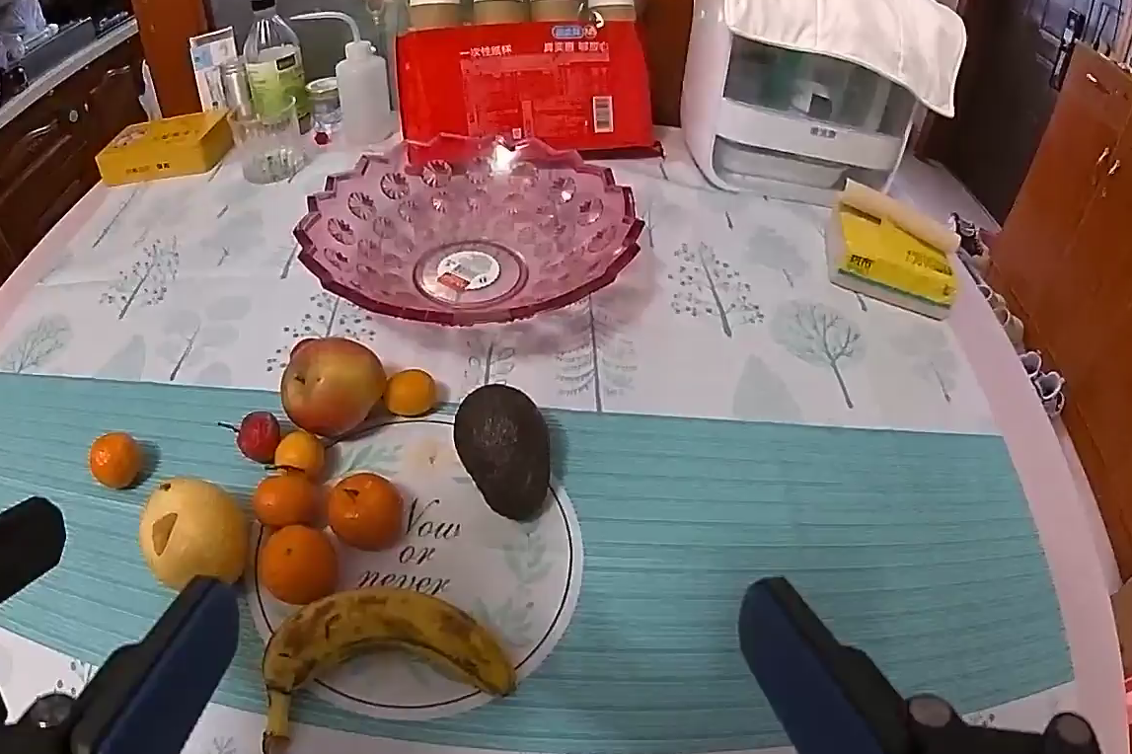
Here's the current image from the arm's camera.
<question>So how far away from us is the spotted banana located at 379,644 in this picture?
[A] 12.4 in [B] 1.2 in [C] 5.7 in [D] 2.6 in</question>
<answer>[A]</answer>
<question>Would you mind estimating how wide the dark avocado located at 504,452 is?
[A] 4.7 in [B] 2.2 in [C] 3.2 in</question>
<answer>[B]</answer>
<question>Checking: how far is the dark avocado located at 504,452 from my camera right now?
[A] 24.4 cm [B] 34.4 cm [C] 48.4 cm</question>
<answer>[B]</answer>
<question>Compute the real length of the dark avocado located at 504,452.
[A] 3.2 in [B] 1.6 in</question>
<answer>[A]</answer>
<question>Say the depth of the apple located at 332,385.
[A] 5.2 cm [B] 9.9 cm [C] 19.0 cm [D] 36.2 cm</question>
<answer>[D]</answer>
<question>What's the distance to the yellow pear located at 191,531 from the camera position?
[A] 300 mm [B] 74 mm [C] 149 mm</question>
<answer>[A]</answer>
